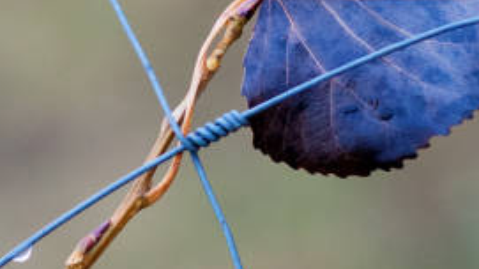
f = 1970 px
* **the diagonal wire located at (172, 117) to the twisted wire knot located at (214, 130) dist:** 11 millimetres
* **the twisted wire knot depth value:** 402 millimetres
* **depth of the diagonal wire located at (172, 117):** 396 millimetres
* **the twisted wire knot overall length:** 14 millimetres
